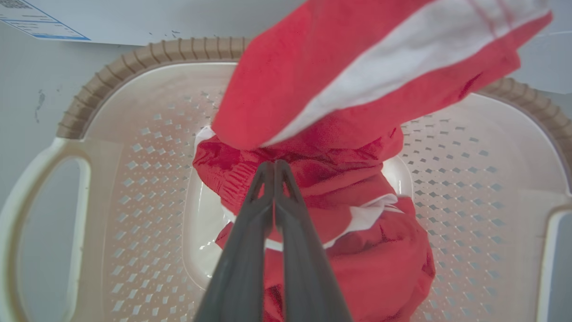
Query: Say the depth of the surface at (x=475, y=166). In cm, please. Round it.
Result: 18 centimeters
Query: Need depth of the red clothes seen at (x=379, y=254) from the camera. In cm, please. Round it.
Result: 17 centimeters
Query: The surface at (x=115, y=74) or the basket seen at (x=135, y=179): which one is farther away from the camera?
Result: the basket seen at (x=135, y=179)
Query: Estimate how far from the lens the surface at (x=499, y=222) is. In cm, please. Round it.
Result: 17 centimeters
